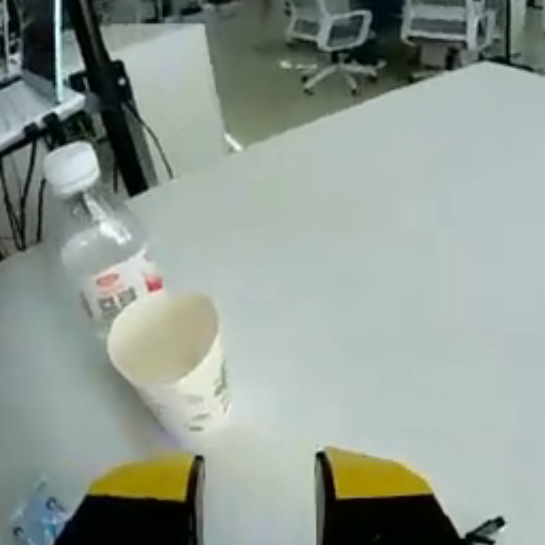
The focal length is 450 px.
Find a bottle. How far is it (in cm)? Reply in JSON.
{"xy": [101, 238], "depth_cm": 25.0}
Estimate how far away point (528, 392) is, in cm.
25.0
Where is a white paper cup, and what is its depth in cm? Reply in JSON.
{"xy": [167, 334], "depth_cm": 25.8}
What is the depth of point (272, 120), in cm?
268.7
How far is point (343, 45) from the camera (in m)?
2.71
